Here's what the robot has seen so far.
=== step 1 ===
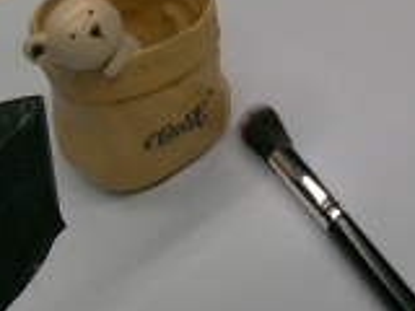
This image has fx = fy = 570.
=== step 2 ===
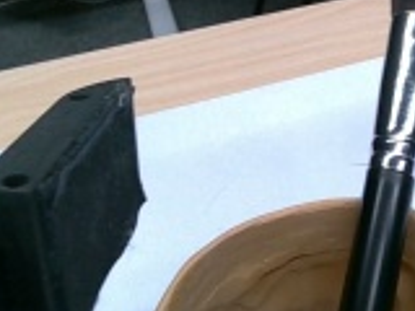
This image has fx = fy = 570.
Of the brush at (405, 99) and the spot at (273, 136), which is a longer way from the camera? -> the spot at (273, 136)
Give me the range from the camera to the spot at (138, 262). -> approximately 8.9 in
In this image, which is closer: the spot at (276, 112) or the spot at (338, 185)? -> the spot at (338, 185)
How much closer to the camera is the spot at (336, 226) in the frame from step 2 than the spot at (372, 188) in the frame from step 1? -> 4.3 in
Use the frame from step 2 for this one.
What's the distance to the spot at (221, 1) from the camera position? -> approximately 60.5 in
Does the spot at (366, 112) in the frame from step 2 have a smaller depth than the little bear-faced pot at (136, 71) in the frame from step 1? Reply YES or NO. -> NO
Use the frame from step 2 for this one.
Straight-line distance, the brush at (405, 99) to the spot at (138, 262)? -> approximately 5.5 in
